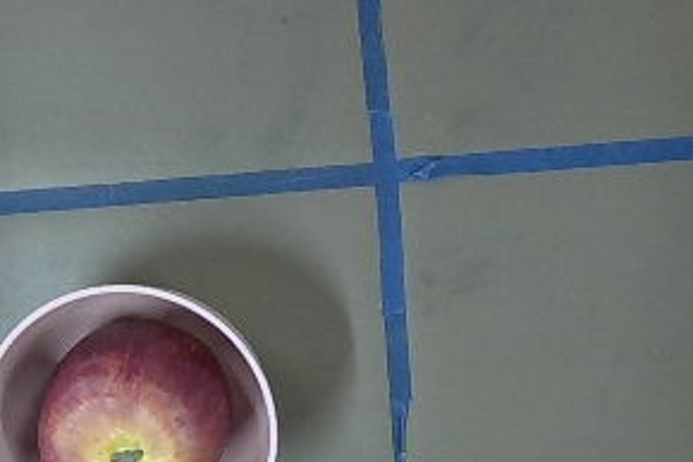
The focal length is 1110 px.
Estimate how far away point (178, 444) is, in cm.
43.2
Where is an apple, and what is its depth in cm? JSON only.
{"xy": [135, 424], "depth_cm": 42.8}
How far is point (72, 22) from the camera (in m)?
0.465
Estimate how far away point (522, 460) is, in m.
0.488
